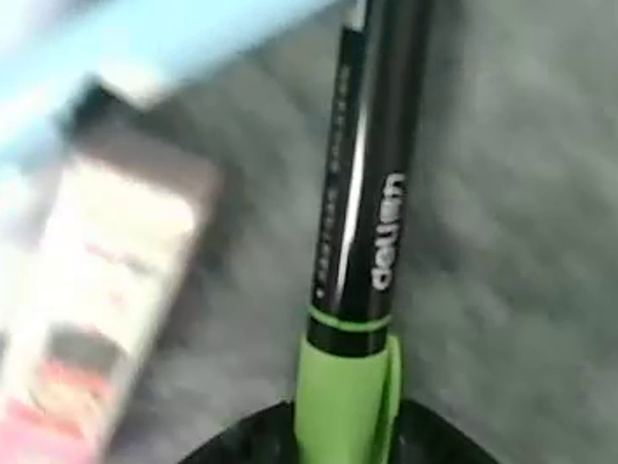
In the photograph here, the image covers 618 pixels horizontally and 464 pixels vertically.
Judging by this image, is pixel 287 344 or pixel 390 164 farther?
pixel 287 344

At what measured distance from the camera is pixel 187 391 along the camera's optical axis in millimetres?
127

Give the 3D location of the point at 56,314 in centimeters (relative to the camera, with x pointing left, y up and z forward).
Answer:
(3.2, -1.1, 10.6)

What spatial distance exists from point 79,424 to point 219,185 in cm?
3.9

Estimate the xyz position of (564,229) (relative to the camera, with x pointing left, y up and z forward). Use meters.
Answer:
(-0.036, 0.001, 0.109)

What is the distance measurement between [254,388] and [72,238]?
0.04 metres

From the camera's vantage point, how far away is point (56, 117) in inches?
3.68

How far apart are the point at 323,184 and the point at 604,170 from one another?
39 millimetres

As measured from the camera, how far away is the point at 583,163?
105mm

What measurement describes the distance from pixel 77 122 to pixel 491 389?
7.0 cm

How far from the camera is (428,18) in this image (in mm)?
95

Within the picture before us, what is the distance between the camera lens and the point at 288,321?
120 mm

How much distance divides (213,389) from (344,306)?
0.111 feet

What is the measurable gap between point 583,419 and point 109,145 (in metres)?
0.08

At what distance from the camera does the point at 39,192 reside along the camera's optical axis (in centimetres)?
10.6

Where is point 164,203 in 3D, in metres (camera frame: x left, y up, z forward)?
(0.017, 0.003, 0.098)

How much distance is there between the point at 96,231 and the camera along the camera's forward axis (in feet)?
0.33

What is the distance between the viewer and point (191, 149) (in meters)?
0.11

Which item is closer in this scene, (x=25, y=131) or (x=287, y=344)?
(x=25, y=131)

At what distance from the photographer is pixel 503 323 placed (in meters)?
0.12
